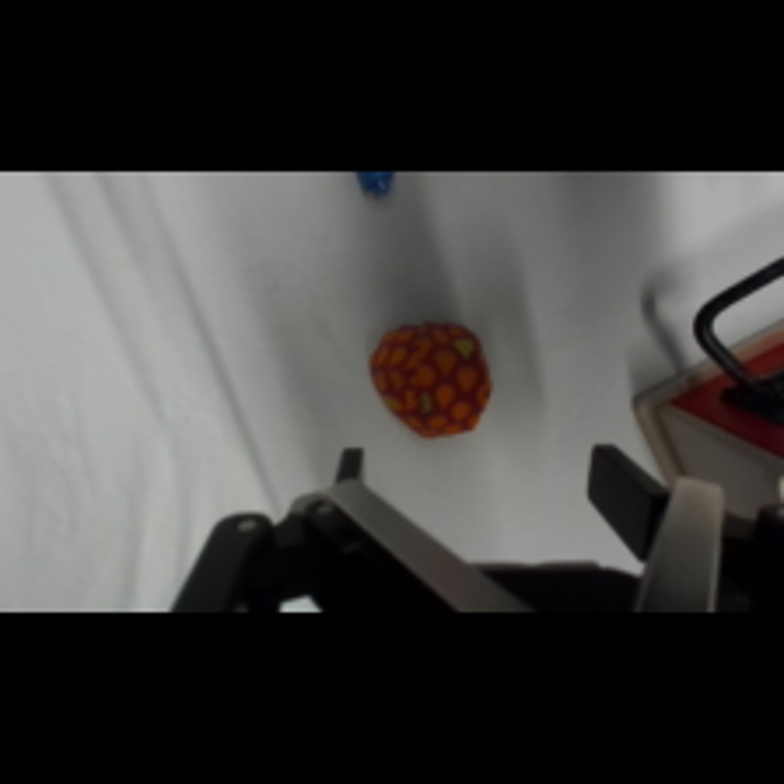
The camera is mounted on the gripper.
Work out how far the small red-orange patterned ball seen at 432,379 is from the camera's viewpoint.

21.3 centimeters

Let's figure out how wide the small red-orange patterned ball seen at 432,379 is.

6.2 centimeters

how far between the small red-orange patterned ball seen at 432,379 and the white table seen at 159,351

17.0 centimeters

